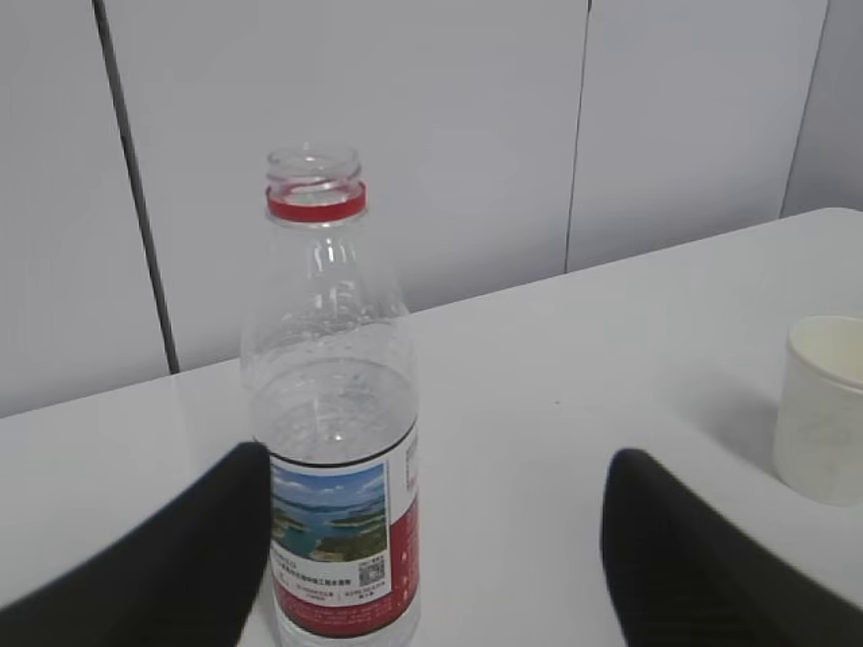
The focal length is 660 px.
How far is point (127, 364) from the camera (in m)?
0.49
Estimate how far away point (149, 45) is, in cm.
41.4
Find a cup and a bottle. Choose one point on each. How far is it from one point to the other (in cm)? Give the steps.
Cup: pixel (821, 410), depth: about 35.6 cm
Bottle: pixel (329, 445), depth: about 22.2 cm
Gap in the image plane: about 24.2 cm
Depth gap = 35.6 - 22.2 = 13.4 cm
Straight-line distance = sqrt(gap in the image plane^2 + depth gap^2) = sqrt(24.2^2 + 13.4^2) = 27.7 cm
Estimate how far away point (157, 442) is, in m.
0.43
